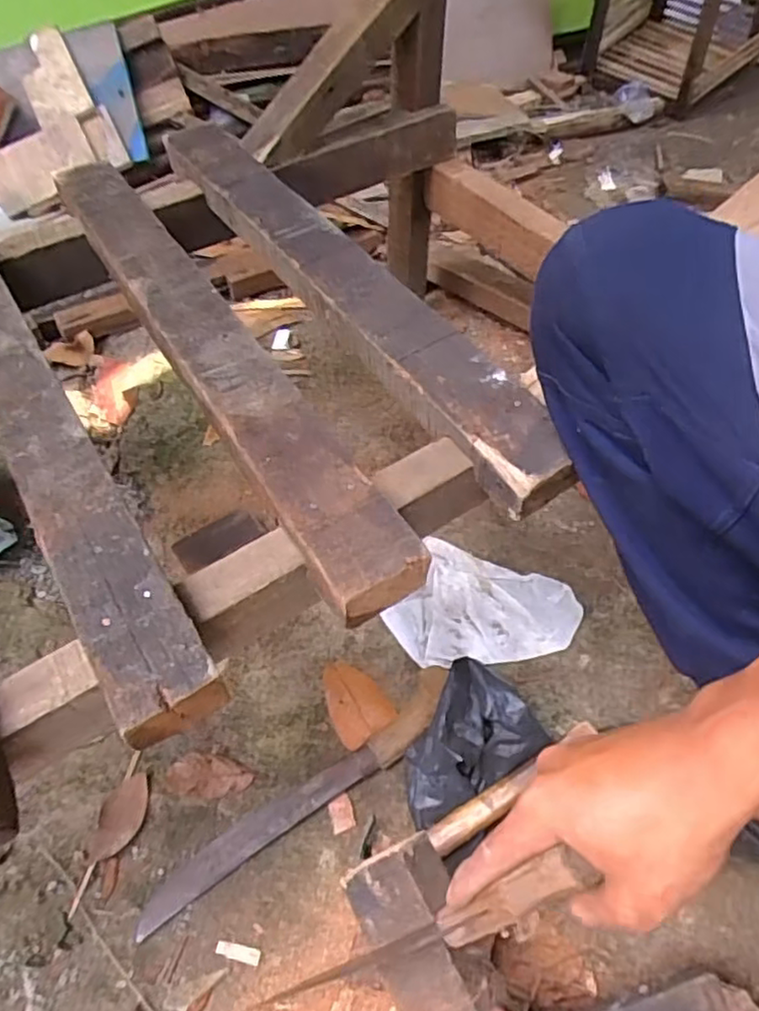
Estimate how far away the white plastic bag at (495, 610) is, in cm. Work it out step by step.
Opposite edges: (408, 596), (564, 650)
True size ≈ 18.7 cm
Size in the image = √((564 − 408)² + (650 − 596)²) = 165 px
Focal length ≈ 660 px
Distance = focal length × true size / size in the image = 660 × 18.7 / 165 = 74.8 cm
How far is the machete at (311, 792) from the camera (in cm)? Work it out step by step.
Opposite edges: (135, 935), (441, 691)
True size ≈ 37.0 cm
Size in the image = √((441 − 135)² + (935 − 691)²) = 391 px
Distance = focal length × true size / size in the image = 660 × 37.0 / 391 = 62.5 cm
